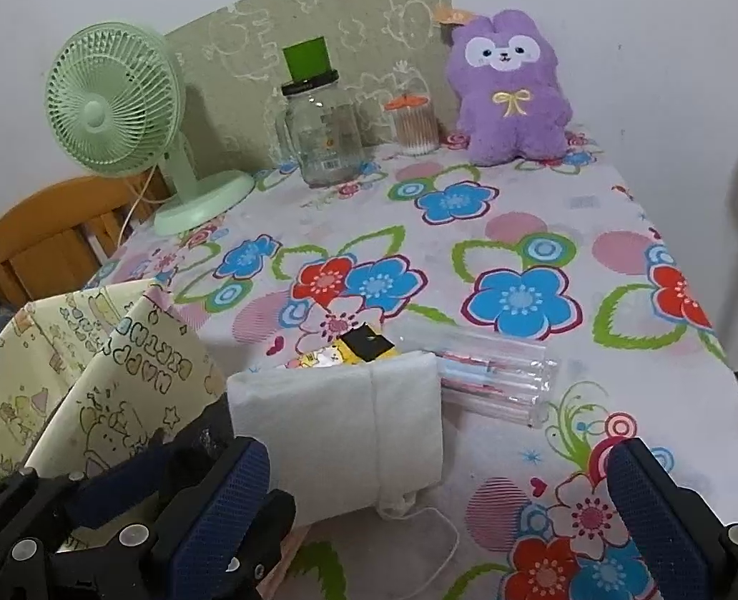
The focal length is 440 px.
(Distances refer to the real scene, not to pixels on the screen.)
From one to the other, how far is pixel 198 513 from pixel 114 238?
3.023ft

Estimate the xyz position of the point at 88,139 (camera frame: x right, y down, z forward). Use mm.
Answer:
(-372, -206, 461)

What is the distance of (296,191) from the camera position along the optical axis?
573mm

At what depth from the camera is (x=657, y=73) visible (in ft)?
1.56

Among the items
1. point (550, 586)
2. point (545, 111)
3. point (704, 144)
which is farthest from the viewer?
point (704, 144)

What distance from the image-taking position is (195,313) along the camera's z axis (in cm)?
39.2

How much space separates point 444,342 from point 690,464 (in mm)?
163

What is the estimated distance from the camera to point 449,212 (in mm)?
412

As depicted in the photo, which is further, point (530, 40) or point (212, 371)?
point (530, 40)

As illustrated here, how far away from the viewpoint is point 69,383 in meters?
0.33

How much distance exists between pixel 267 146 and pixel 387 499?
0.63 metres

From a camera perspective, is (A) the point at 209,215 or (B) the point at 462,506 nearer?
(B) the point at 462,506

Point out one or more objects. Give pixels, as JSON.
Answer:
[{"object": "snack packet", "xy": [348, 353]}]

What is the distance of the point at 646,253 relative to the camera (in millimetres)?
292

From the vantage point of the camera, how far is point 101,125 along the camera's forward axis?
446 mm

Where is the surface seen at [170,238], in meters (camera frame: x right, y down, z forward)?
(-0.284, -0.088, 0.579)

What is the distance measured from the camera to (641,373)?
0.692ft

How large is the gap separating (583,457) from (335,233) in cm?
32.0
